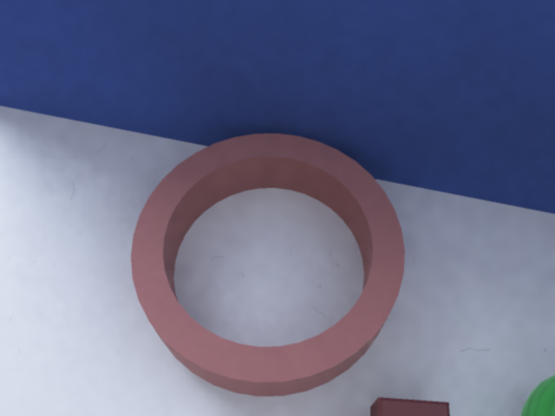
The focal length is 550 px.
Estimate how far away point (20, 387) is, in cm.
19.8
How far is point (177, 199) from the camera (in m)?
0.208
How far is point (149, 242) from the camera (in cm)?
20.0
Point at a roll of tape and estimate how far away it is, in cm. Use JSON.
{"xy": [249, 172], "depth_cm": 22.7}
